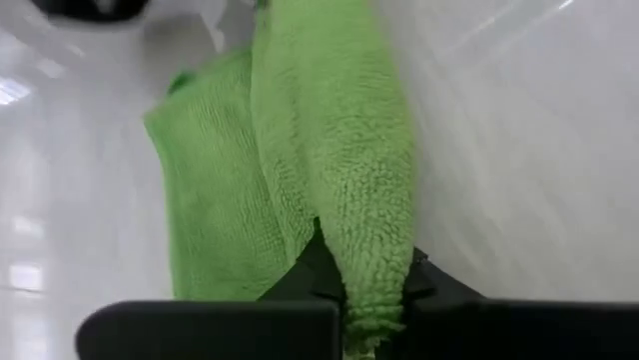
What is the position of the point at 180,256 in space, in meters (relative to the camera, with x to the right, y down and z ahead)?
(-0.058, 0.030, 0.132)

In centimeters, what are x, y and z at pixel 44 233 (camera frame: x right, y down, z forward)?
(-15.2, 2.8, 17.5)

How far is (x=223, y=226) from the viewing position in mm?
130

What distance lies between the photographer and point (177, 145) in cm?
15.0

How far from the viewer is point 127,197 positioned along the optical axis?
16.2cm

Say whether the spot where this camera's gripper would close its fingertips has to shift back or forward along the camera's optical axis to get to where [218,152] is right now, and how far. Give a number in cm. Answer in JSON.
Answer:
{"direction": "forward", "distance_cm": 3.2}

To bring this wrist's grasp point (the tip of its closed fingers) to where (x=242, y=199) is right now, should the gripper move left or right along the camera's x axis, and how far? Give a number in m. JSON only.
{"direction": "left", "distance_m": 0.042}

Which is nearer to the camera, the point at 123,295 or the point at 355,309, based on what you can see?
the point at 355,309

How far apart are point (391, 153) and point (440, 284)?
38 millimetres

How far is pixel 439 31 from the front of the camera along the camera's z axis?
0.13m

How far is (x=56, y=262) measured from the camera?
0.17 meters

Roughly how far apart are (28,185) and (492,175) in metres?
0.25

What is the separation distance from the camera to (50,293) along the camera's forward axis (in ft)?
0.53

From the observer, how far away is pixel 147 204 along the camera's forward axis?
6.13 inches

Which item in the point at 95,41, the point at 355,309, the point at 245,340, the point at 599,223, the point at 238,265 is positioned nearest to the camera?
the point at 245,340

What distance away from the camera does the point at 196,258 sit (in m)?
0.13

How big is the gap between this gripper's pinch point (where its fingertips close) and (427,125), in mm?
49

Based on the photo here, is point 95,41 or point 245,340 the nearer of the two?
point 245,340

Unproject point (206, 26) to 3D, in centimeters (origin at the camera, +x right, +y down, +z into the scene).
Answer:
(-6.6, -8.8, 18.2)

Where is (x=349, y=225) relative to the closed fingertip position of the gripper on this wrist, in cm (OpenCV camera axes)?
(-0.3, -0.8, -2.9)

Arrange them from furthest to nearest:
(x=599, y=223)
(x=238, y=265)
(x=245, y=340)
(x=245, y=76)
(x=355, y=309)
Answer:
(x=245, y=76), (x=238, y=265), (x=599, y=223), (x=355, y=309), (x=245, y=340)

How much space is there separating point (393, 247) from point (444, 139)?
0.05 m

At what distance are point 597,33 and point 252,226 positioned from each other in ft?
0.45

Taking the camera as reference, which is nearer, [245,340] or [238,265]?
[245,340]

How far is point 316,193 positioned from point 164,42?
157 millimetres

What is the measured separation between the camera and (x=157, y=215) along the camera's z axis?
0.15 m

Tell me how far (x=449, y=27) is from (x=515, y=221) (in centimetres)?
8.0
